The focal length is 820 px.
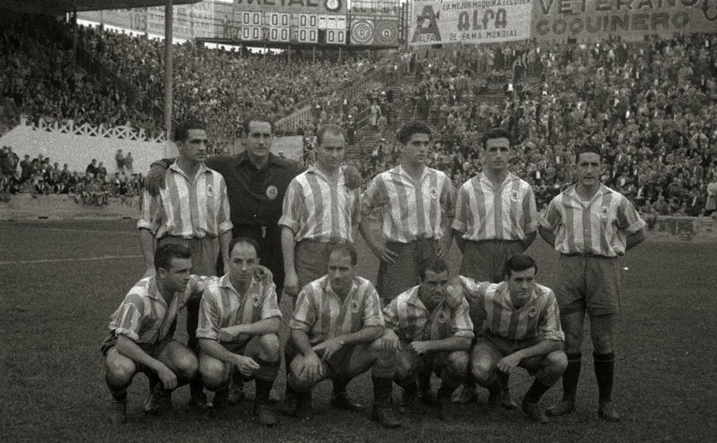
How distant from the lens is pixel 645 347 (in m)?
7.53

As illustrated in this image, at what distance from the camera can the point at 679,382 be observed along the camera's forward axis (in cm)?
620

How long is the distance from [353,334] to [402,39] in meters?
55.8

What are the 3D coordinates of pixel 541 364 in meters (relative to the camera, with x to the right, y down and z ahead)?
(1.19, 0.93, 5.33)

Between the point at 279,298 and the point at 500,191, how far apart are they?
1.82 metres

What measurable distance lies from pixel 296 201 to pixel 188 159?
81 centimetres

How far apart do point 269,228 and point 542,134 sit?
927 inches

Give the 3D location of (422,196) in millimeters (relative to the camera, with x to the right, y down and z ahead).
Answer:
(461, -176, 5887)

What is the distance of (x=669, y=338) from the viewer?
7914 mm

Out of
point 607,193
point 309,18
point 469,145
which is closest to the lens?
point 607,193

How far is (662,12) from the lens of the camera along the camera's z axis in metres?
33.6

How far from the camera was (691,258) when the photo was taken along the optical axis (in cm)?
1591

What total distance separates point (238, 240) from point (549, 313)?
6.80ft

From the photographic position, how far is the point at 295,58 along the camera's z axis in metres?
55.5

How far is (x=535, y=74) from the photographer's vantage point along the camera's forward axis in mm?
34000

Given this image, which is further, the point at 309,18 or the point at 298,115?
the point at 309,18

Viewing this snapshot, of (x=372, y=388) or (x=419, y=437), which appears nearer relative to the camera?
(x=419, y=437)

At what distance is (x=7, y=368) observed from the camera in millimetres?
6254

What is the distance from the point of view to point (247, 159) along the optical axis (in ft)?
20.1

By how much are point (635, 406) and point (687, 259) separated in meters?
11.2

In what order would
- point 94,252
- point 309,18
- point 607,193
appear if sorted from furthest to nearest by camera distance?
point 309,18
point 94,252
point 607,193

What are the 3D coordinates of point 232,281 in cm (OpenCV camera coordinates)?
(-80, 39, 525)

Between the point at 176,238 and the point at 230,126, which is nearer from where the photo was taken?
the point at 176,238
